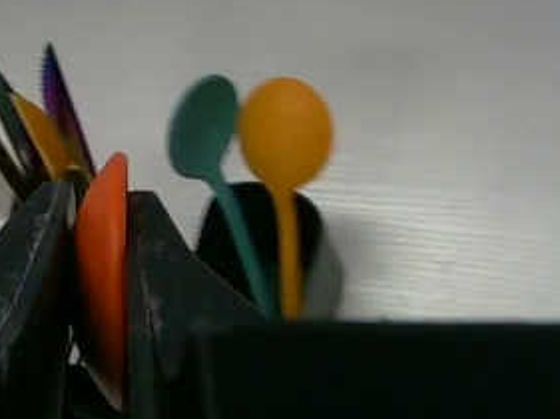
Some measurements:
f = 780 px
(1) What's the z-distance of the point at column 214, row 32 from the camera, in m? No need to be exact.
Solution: 0.47 meters.
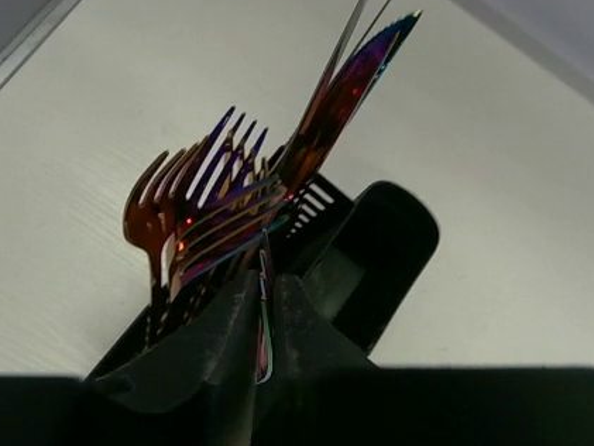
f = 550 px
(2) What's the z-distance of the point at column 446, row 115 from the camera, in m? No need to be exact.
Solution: 0.44 meters.
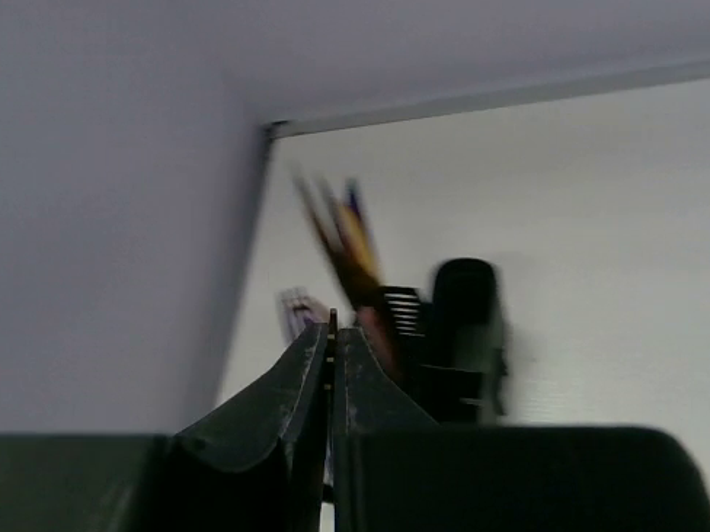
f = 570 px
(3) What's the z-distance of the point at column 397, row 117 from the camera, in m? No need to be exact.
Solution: 0.66 meters.
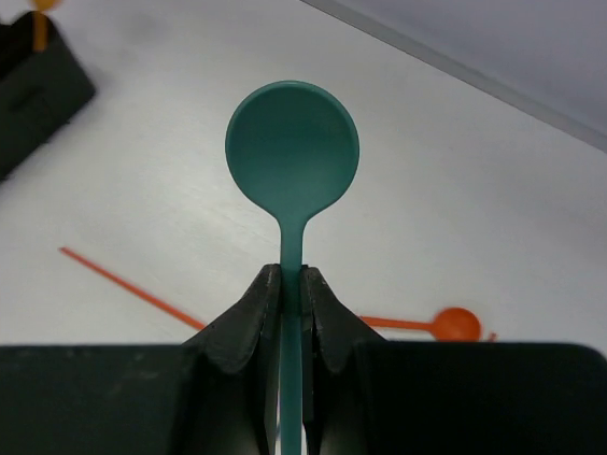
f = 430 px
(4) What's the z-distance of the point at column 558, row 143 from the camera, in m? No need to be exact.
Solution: 0.49 meters.
